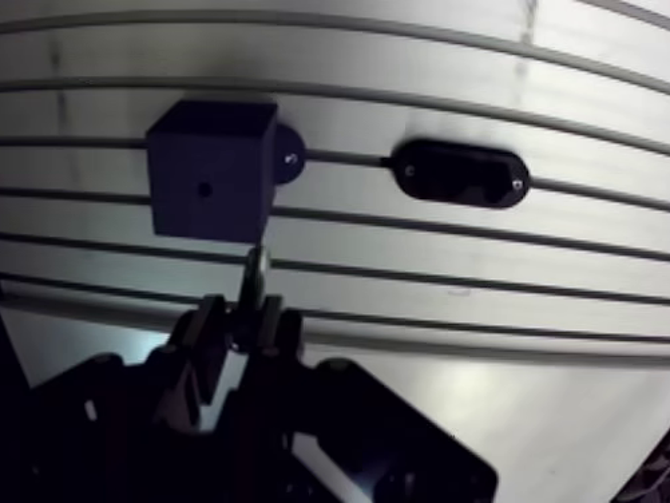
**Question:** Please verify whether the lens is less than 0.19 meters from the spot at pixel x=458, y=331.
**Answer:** no

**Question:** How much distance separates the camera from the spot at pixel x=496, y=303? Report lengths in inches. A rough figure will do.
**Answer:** Its depth is about 17 inches.

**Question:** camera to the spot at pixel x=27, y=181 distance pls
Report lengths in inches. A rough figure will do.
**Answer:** 15 inches or so.

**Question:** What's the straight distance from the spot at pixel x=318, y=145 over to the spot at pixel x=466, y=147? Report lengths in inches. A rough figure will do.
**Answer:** My estimate is 4 inches.

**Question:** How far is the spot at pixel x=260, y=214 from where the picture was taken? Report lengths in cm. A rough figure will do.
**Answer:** 32 centimeters or so.

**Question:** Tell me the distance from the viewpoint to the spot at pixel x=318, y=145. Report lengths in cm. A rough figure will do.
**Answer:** Estimated at 37 centimeters.

